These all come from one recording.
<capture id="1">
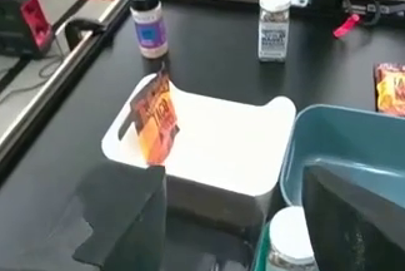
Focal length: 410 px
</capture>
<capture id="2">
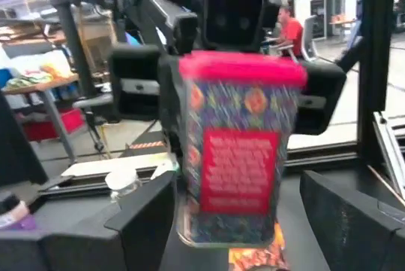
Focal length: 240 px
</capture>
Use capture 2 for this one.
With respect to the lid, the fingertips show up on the right side of the frame.
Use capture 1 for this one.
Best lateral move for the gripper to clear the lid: left.
